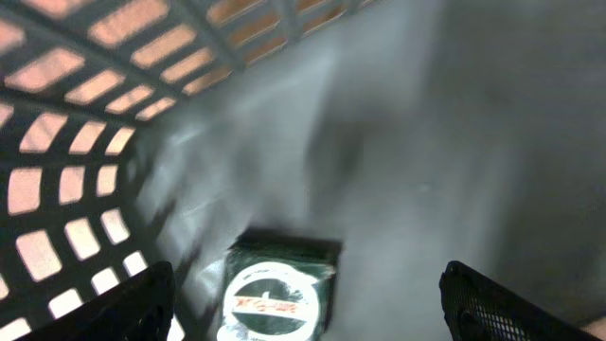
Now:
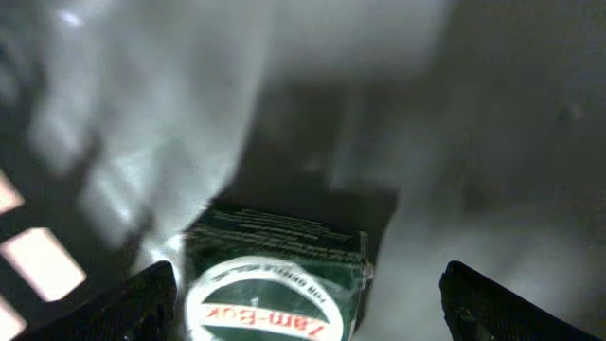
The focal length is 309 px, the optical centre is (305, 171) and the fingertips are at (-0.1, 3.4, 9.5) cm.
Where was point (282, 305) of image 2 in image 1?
[282, 296]
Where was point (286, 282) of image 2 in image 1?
[285, 279]
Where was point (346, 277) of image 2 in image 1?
[319, 272]
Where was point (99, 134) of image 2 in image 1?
[174, 199]
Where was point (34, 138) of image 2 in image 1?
[138, 202]
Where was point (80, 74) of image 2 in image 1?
[171, 166]
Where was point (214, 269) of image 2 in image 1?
[243, 272]
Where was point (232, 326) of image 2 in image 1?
[251, 312]
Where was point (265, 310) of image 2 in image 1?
[272, 300]
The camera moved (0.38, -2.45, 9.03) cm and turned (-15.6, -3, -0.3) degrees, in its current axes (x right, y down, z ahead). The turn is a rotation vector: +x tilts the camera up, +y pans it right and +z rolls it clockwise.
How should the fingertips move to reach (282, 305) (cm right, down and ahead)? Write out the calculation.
Same point in image 1: (282, 296)
Lens distortion: small
Without the rotation = (282, 296) rotated by (15.6, 3, 0.3) degrees = (299, 206)
Parallax in y = 206 - 305 = -99 px
Pixels from centre = 206 - 171 = 35 px
Depth = (focal length * move down - pixels from centre * move ahead) / parallax = (309 * (-2.45) - 35 * 9.03) / (-99) = (-757.05 - 316.05) / (-99) = -1073.1 / (-99) = 10.8 cm
Right of the camera = (x - centre x) * depth / focal length = (282 - 305) * 10.8 / 309 = -0.8 cm
Down from the camera = (y - centre y) * depth / focal length = (305 - 171) * 10.8 / 309 = 4.7 cm
Offset = (right, down, depth) - fingertips = (-0.8, 4.7, 10.8) - (-0.1, 3.4, 9.5) = (-0.7, 1.3, 1.3) cm
If I closed now, would that point be between the fingertips? maybe
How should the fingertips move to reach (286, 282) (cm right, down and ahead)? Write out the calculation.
Same point in image 1: (285, 279)
Lens distortion: small
Without the rotation = (285, 279) rotated by (15.6, 3, 0.3) degrees = (302, 191)
Parallax in y = 191 - 282 = -91 px
Pixels from centre = 191 - 171 = 20 px
Depth = (focal length * move down - pixels from centre * move ahead) / parallax = (309 * (-2.45) - 20 * 9.03) / (-91) = (-757.05 - 180.6) / (-91) = -937.65 / (-91) = 10.3 cm
Right of the camera = (x - centre x) * depth / focal length = (286 - 305) * 10.3 / 309 = -0.6 cm
Down from the camera = (y - centre y) * depth / focal length = (282 - 171) * 10.3 / 309 = 3.7 cm
Offset = (right, down, depth) - fingertips = (-0.6, 3.7, 10.3) - (-0.1, 3.4, 9.5) = (-0.5, 0.3, 0.8) cm
If I closed now, would that point be between the fingertips? maybe
